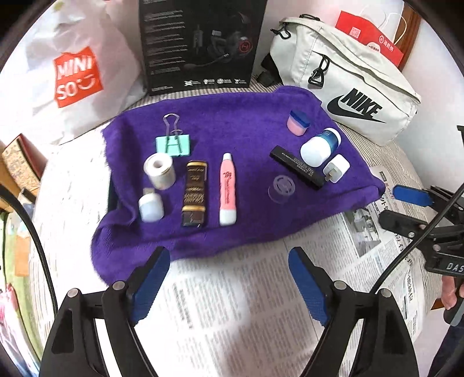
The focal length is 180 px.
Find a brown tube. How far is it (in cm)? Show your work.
Pixel: (195, 192)
Edges: (183, 193), (206, 194)
Size in the image = √((206 - 183)² + (194 - 193)²) = 23 px
Actual size ≈ 2.3 cm
Distance from the camera = focal length · actual size / size in the image = 180 · 2.3 / 23 = 18.0 cm
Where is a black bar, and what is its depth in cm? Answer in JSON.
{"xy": [297, 166], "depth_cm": 21.0}
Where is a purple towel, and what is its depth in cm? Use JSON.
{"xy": [232, 122], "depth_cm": 25.2}
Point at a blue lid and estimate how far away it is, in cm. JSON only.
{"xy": [299, 118], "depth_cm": 23.0}
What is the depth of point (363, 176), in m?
0.204
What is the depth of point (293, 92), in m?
0.268
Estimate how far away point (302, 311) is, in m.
0.147
